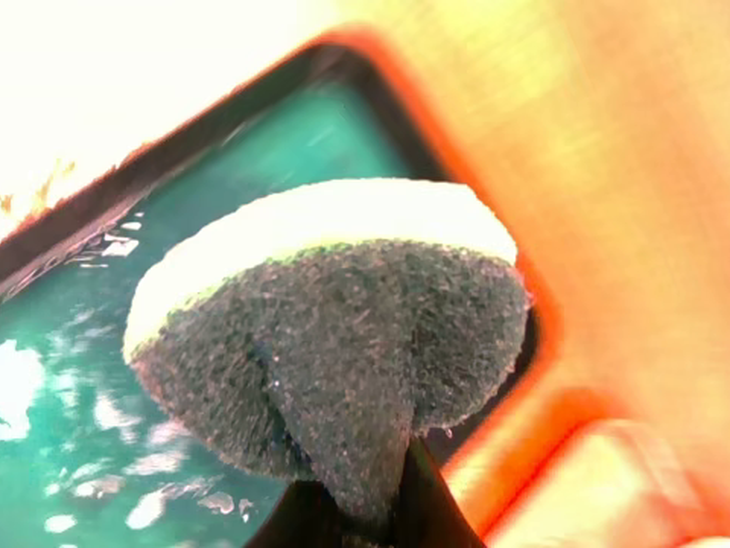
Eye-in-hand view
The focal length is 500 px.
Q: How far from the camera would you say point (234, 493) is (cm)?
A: 21.7
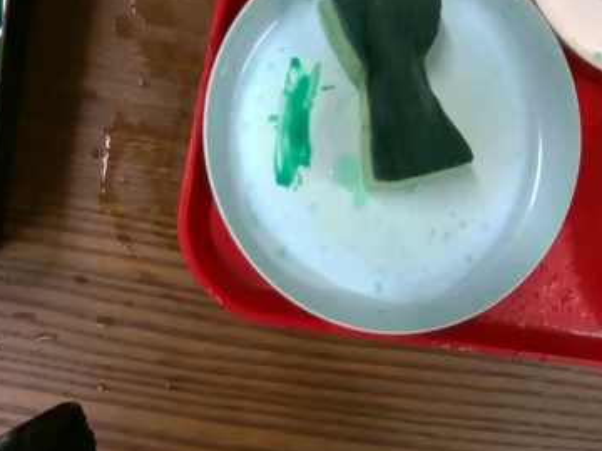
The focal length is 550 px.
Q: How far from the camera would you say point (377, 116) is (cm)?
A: 23.9
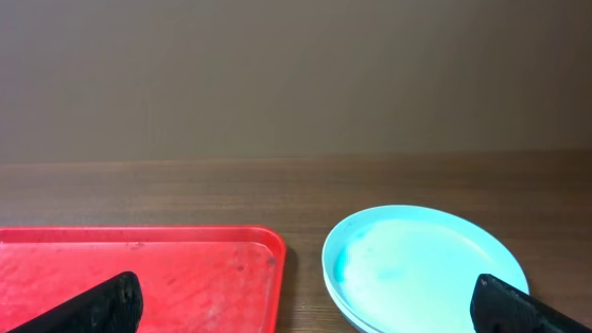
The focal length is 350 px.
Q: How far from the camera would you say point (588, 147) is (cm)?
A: 59.0
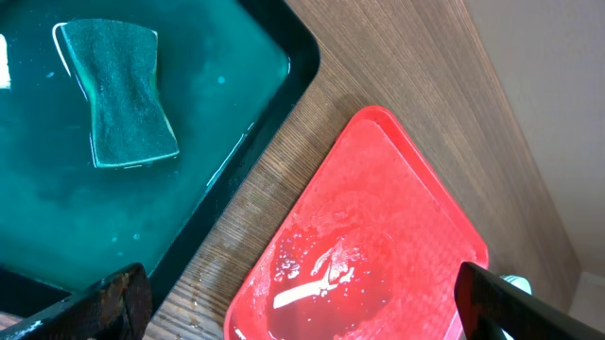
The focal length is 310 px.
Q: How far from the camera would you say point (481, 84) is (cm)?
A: 48.5
